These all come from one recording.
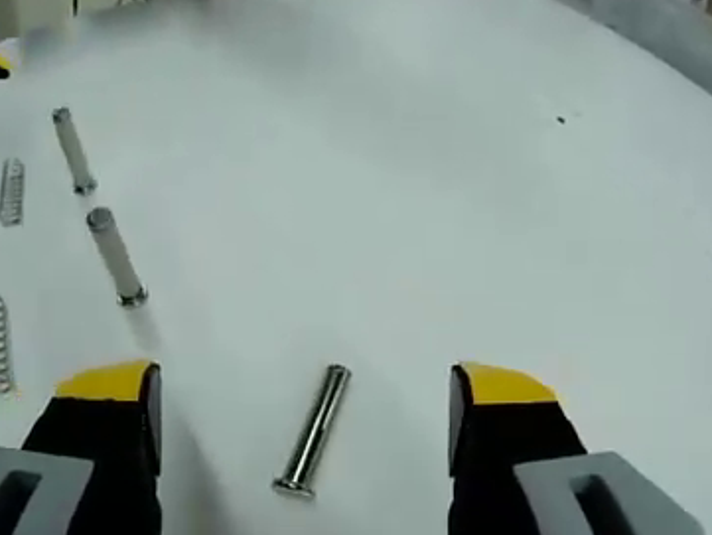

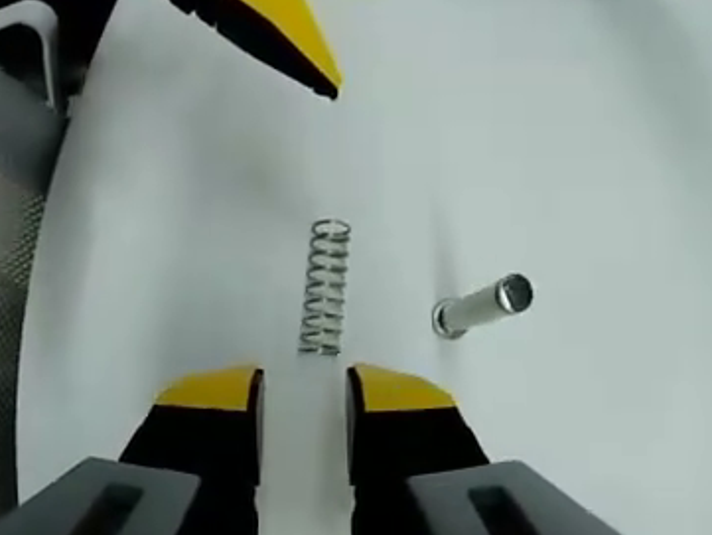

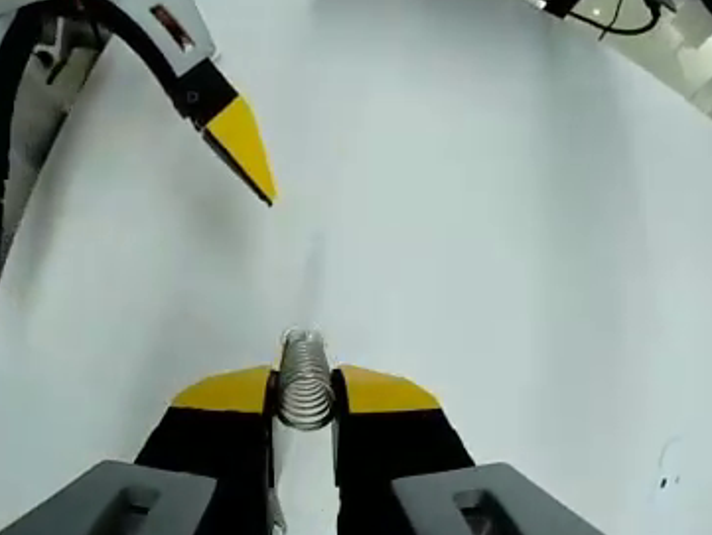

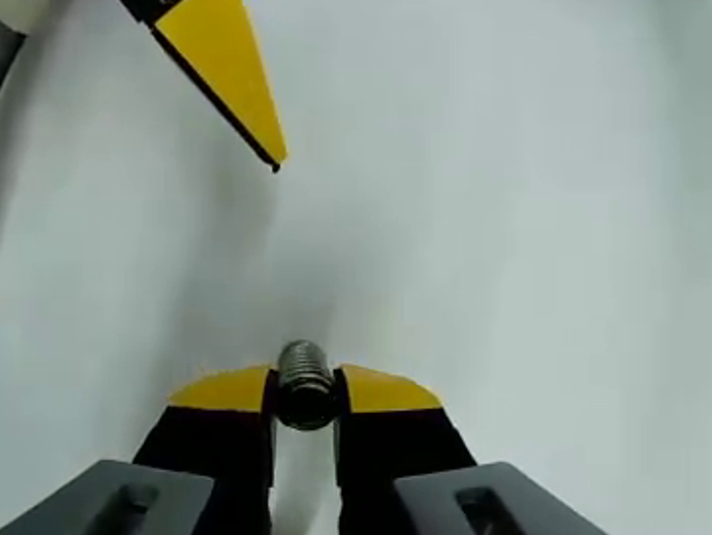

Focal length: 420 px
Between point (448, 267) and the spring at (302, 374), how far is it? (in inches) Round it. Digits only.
3
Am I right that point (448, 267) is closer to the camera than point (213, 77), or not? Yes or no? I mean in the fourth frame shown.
no
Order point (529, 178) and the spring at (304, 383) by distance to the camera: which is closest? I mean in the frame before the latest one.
spring at (304, 383)
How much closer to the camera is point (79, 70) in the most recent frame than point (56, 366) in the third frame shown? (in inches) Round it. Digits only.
2
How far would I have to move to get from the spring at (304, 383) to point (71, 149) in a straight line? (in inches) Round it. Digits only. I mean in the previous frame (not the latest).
9
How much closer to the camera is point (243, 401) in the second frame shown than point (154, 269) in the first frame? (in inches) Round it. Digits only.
4
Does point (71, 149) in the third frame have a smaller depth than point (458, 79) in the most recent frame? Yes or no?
no
